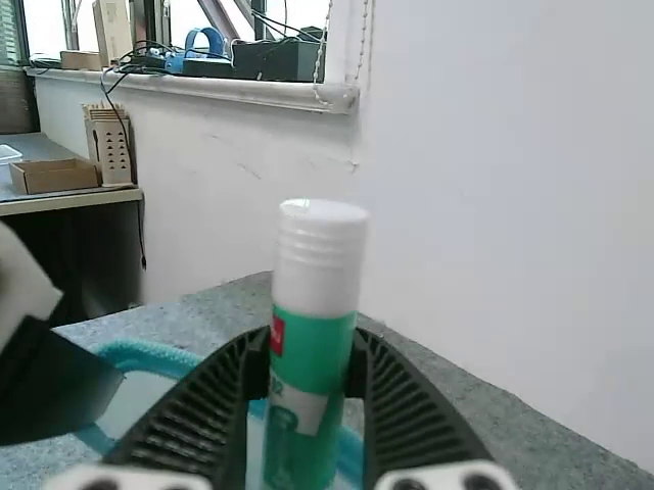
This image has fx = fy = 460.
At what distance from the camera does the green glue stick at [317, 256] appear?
Approximately 10.4 centimeters.
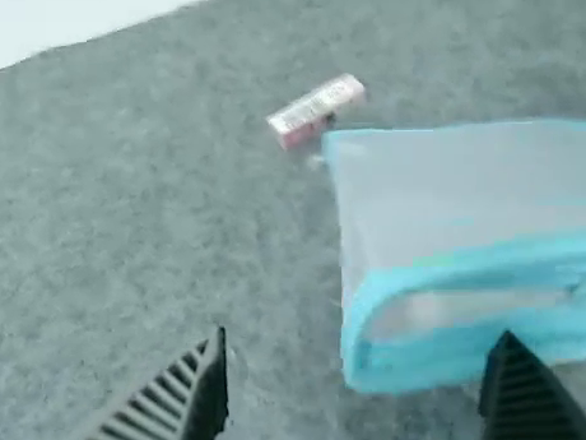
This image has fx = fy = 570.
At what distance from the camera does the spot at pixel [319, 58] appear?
Approximately 34.4 centimeters.
